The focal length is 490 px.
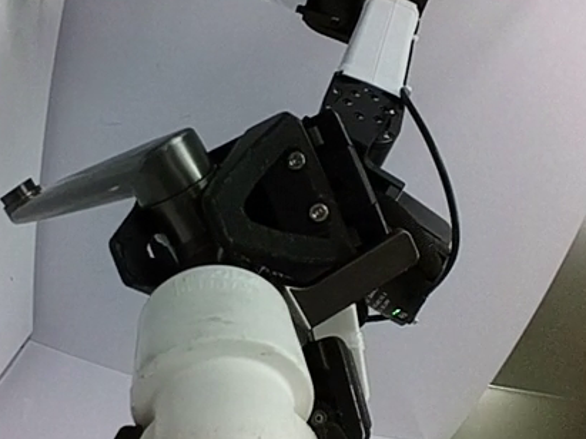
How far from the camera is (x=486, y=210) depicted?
81.0cm

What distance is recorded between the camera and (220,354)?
87 mm

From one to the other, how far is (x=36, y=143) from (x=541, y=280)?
93.9cm

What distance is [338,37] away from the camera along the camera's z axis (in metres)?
0.535

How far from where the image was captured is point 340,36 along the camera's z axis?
53.1 centimetres

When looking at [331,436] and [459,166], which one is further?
[459,166]

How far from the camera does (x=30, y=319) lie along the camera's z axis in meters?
0.886

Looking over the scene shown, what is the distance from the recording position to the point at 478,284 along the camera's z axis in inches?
34.28

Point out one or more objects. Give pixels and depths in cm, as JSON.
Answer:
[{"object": "fitting", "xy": [228, 411], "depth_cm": 7.6}]

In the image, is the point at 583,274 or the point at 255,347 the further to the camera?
the point at 583,274

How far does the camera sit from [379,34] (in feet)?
1.350

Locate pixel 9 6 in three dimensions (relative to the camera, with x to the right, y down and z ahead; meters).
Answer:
(-0.345, -0.264, 0.495)

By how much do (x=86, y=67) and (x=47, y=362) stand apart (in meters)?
0.618

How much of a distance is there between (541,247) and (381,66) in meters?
0.623

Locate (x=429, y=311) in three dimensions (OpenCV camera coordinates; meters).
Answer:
(0.259, 0.173, 0.895)

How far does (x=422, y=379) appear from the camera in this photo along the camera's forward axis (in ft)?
3.172

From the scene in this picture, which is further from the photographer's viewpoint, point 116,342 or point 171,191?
point 116,342

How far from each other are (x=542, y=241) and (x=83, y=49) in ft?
2.830
